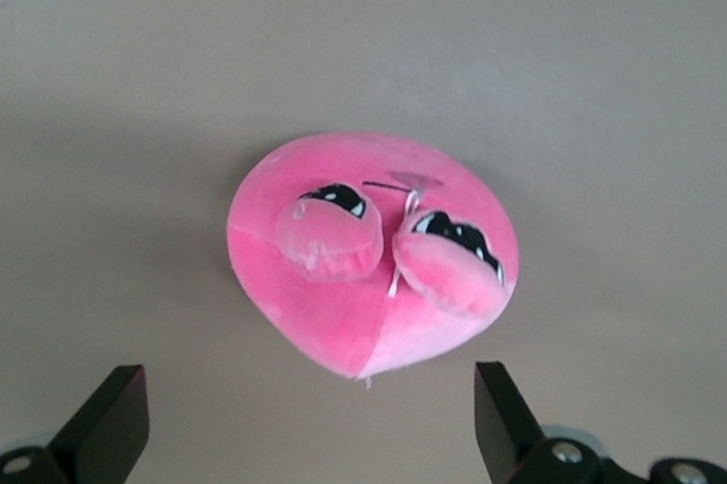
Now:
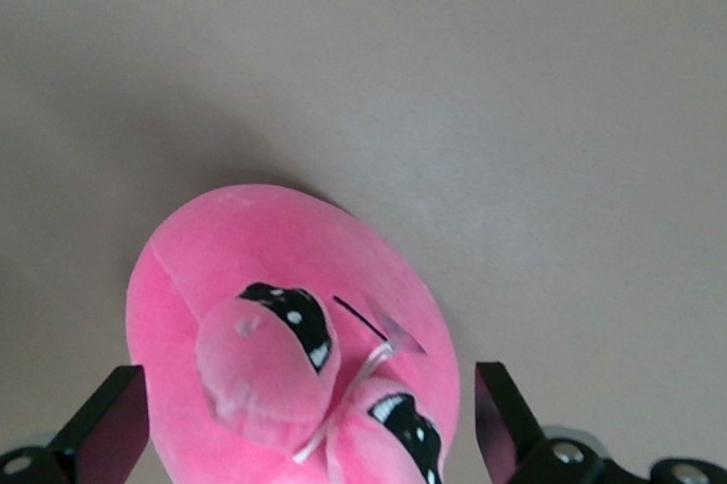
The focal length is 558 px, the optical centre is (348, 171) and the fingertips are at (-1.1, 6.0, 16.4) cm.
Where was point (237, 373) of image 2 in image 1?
[306, 238]
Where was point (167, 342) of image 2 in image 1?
[271, 273]
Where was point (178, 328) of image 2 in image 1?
[273, 260]
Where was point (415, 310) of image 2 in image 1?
[433, 166]
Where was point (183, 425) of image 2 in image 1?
[311, 319]
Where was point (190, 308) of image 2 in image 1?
[272, 242]
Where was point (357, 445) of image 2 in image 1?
[412, 251]
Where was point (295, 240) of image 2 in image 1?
[318, 162]
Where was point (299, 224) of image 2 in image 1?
[317, 151]
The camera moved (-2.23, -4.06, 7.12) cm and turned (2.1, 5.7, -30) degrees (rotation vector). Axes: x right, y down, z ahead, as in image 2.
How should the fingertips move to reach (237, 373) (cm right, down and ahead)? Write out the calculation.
Match in image 1: (306, 238)
Lens distortion: small
Corrected for the turn = (306, 238) rotated by (-2.1, -5.7, 30) degrees = (218, 214)
Parallax in y = 214 − 373 = -159 px
Pixels from centre = 214 − 171 = 43 px
Depth = (focal length × move down − pixels from centre × move ahead) / parallax = (558 × (-4.06) − 43 × 7.12) / (-159) = (-2265.48 − 306.16) / (-159) = -2571.64 / (-159) = 16.2 cm
Right of the camera = (x − centre x) × depth / focal length = (237 − 348) × 16.2 / 558 = -3.2 cm
Down from the camera = (y − centre y) × depth / focal length = (373 − 171) × 16.2 / 558 = 5.9 cm
From the fingertips = (right, down, depth) − fingertips = (-3.2, 5.9, 16.2) − (-1.1, 6.0, 16.4) = (-2.1, -0.1, -0.2) cm
Would the fingertips close on that exact spot? maybe
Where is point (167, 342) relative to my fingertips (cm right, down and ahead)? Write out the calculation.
Match in image 1: (271, 273)
Lens distortion: small
Corrected for the turn = (271, 273) rotated by (-2.1, -5.7, 30) degrees = (168, 228)
Parallax in y = 228 − 342 = -114 px
Pixels from centre = 228 − 171 = 57 px
Depth = (focal length × move down − pixels from centre × move ahead) / parallax = (558 × (-4.06) − 57 × 7.12) / (-114) = (-2265.48 − 405.84) / (-114) = -2671.32 / (-114) = 23.4 cm
Right of the camera = (x − centre x) × depth / focal length = (167 − 348) × 23.4 / 558 = -7.6 cm
Down from the camera = (y − centre y) × depth / focal length = (342 − 171) × 23.4 / 558 = 7.2 cm
From the fingertips = (right, down, depth) − fingertips = (-7.6, 7.2, 23.4) − (-1.1, 6.0, 16.4) = (-6.5, 1.2, 7.0) cm
Would the fingertips close on that exact spot? no
